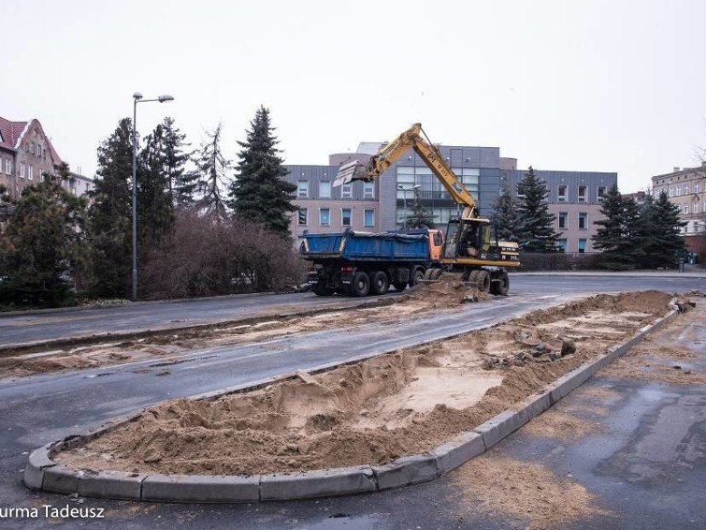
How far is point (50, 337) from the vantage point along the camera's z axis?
14.9 meters

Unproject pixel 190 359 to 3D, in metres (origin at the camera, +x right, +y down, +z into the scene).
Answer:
(-2.88, 1.67, 11.96)

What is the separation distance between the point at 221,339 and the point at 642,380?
28.4 feet

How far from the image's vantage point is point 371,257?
93.2 ft

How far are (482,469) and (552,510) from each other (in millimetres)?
974

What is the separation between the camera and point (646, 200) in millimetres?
73238

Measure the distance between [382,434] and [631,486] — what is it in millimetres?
2118

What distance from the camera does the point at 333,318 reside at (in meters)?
18.9

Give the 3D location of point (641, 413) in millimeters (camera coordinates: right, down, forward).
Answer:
(3464, 1777, 8049)

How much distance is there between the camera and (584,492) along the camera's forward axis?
5.34 metres

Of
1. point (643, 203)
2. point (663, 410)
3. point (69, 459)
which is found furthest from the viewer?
point (643, 203)

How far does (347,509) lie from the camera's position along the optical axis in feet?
16.3

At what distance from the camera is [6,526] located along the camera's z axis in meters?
4.65

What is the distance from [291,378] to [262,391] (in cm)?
85

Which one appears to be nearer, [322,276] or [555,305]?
[555,305]

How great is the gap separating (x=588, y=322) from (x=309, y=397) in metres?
11.2

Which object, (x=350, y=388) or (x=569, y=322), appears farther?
(x=569, y=322)

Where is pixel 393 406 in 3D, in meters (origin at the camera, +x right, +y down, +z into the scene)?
(0.49, 1.74, 8.25)

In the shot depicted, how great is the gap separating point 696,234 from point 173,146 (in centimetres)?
6127

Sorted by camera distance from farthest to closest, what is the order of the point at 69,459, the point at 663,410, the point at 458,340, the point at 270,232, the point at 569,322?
the point at 270,232 → the point at 569,322 → the point at 458,340 → the point at 663,410 → the point at 69,459

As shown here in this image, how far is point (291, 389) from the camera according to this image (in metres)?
8.48

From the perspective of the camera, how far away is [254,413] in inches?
295

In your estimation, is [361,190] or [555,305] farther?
[361,190]
